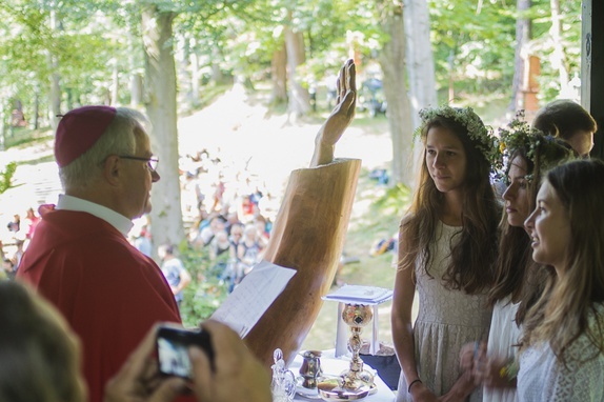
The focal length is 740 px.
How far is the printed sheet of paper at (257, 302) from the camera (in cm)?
215.2
